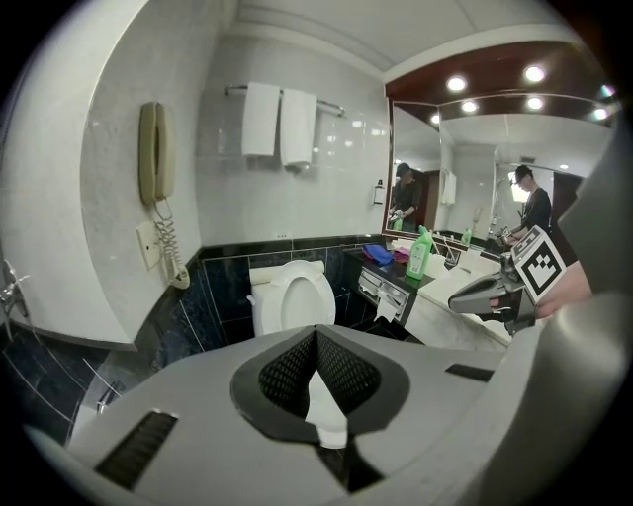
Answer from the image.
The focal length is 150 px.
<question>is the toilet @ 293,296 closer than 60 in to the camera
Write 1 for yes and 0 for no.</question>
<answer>1</answer>
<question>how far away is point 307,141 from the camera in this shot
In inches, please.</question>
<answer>I'd estimate 23.0 in.</answer>
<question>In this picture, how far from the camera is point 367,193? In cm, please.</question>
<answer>Depth: 93.1 cm.</answer>
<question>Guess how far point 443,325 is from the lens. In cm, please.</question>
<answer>44.0 cm.</answer>
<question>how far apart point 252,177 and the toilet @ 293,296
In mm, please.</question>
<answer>It's about 585 mm.</answer>
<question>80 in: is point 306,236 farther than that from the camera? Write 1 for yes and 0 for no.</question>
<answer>0</answer>
